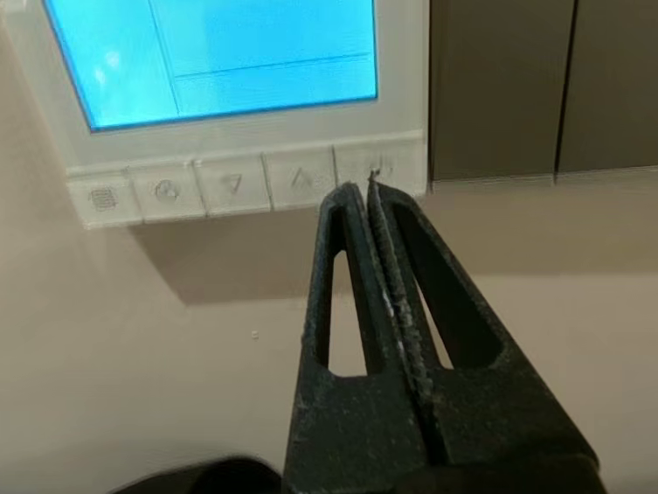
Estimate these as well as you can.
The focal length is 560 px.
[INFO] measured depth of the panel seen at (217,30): 11.2 cm
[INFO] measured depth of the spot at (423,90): 12.1 cm
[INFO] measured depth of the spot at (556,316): 18.4 cm
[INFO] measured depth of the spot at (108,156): 12.7 cm
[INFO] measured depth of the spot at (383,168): 13.1 cm
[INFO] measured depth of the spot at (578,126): 12.8 cm
